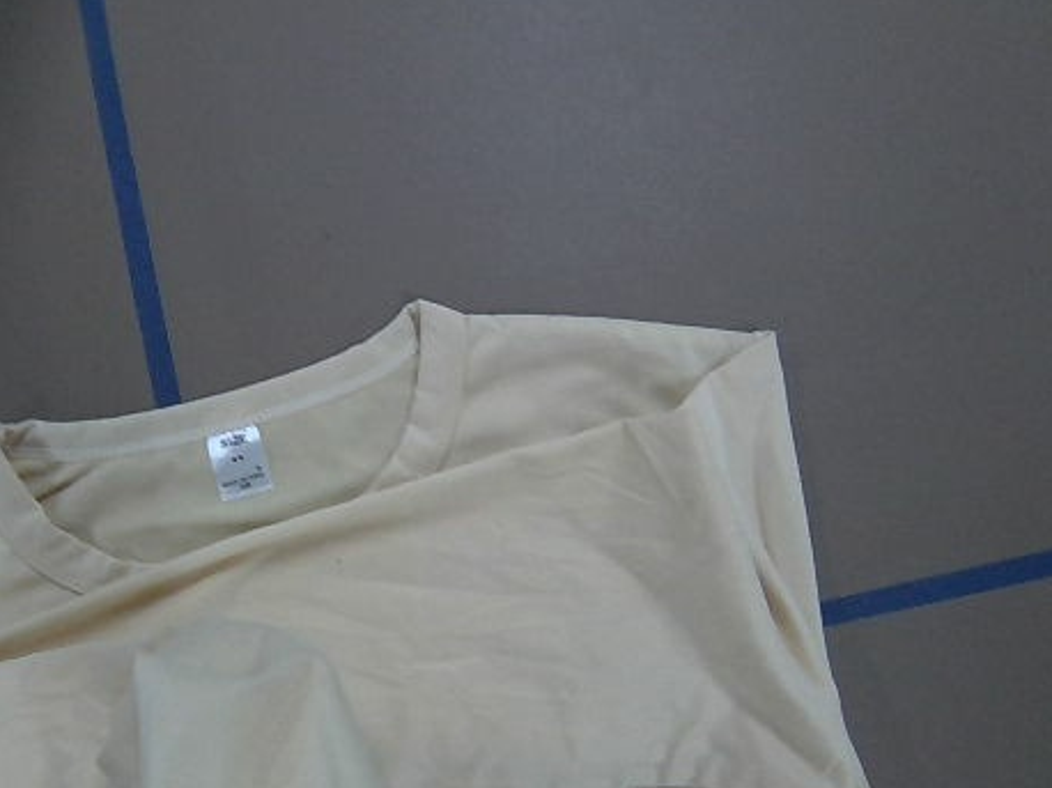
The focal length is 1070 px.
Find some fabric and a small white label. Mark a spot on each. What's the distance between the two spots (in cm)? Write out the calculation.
Fabric: at (531, 529), depth: about 40.7 cm
Small white label: at (240, 465), depth: about 41.3 cm
Offset across the image: about 11.5 cm
Depth offset = 41.3 - 40.7 = 0.6 cm
Total distance = sqrt(offset across the image^2 + depth offset^2) = sqrt(11.5^2 + 0.6^2) = 11.5 cm
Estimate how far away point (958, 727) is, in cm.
40.0
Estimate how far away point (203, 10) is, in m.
0.432
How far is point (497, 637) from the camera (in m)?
0.406
